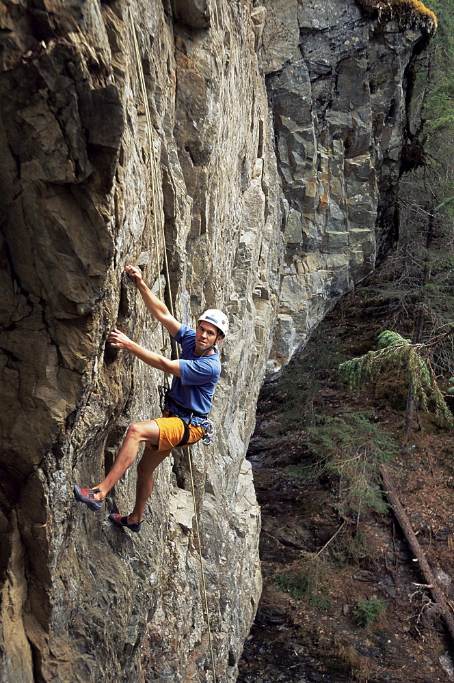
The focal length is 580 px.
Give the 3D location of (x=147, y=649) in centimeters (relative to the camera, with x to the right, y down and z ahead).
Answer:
(-87, 336, 636)

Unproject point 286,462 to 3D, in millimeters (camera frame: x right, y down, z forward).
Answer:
(1780, 3631, 17594)

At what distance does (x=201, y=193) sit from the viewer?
6824 millimetres

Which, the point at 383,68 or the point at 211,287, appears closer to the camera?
the point at 211,287

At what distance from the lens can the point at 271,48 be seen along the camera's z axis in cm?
1151

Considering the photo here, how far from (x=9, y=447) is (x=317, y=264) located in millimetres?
11017

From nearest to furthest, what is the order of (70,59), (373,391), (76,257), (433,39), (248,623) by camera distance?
(70,59)
(76,257)
(248,623)
(433,39)
(373,391)

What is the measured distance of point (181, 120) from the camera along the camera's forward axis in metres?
6.23

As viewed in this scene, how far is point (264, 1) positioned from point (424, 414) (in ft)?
40.2

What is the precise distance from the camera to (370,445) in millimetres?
15227

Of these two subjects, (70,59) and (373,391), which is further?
(373,391)

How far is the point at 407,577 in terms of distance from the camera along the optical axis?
1433 cm

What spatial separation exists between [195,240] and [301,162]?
6.28m

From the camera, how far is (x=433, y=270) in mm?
17109

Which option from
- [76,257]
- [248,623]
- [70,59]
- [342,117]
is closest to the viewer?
[70,59]

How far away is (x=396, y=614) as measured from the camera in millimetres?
13578

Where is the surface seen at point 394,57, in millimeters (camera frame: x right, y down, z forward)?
(3764, -6385, 13109)

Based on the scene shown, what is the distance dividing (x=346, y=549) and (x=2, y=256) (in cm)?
1336

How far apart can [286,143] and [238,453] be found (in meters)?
6.49

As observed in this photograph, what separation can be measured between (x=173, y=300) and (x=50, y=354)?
101 inches

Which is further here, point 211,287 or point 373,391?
point 373,391

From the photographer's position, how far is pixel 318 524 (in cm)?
1552

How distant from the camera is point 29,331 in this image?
3795 mm
